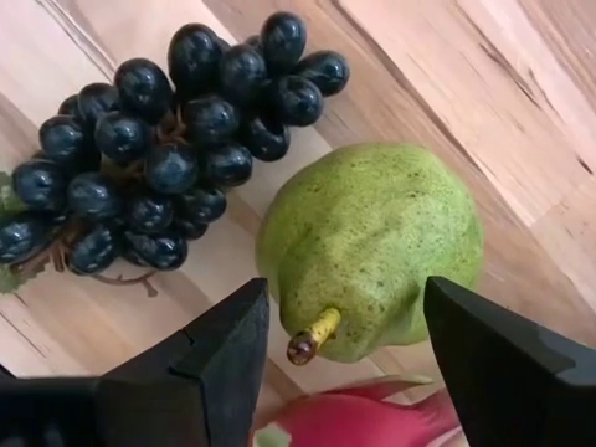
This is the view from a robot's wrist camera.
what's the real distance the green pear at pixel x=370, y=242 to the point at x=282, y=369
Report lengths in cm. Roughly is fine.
That's roughly 11 cm.
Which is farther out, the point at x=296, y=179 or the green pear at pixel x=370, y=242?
The point at x=296, y=179 is farther.
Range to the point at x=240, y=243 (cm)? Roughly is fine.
I'd say 18 cm.
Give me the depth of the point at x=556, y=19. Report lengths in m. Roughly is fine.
It's 0.16 m away.
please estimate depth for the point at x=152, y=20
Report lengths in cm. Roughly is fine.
The point at x=152, y=20 sits about 17 cm away.
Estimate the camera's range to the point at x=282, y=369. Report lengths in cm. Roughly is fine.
About 19 cm from the camera.
